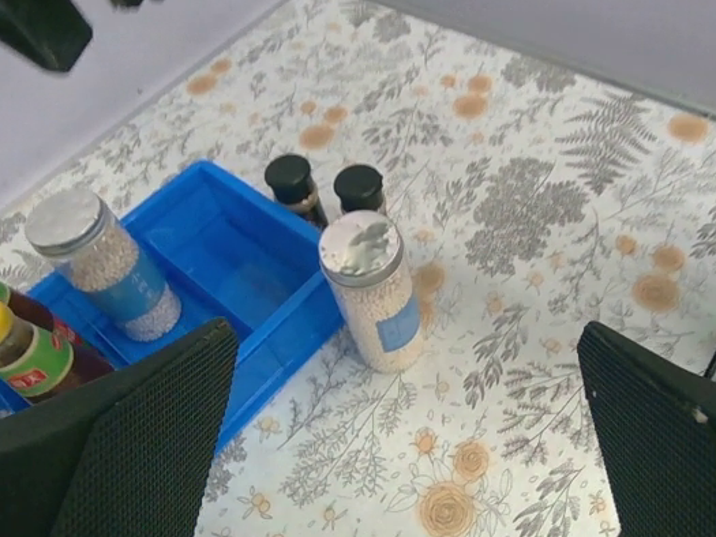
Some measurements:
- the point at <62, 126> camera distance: 29.4 inches
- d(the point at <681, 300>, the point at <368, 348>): 10.9 inches
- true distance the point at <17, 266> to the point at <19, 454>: 26.4 inches
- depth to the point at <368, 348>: 18.5 inches
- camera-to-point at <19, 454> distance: 2.9 inches
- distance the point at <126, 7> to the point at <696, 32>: 25.2 inches
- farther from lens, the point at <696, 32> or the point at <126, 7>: the point at <696, 32>
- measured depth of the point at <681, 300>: 19.2 inches
